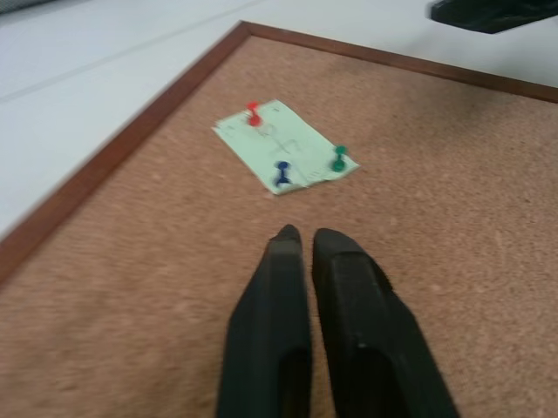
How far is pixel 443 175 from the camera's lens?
185mm

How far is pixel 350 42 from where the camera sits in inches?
11.74

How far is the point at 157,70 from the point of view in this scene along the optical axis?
257mm

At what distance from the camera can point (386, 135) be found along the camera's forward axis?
20.5 centimetres

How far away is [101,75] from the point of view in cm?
25.0

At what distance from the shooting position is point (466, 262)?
0.15 m

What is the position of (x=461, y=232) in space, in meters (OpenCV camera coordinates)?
(0.086, 0.010, 0.161)

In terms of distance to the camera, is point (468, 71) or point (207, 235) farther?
point (468, 71)

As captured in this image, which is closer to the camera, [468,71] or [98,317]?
[98,317]

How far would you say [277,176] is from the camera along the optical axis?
0.584 feet

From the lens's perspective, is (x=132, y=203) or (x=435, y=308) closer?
(x=435, y=308)

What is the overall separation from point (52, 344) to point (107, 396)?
3.0 cm

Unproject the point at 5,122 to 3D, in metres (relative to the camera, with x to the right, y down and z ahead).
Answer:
(-0.170, -0.056, 0.211)

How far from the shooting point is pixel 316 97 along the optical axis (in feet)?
0.75

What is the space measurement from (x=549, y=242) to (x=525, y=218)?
0.01m

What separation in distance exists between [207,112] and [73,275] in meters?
0.12

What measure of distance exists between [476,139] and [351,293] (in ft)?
0.60

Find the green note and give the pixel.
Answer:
[285,145]
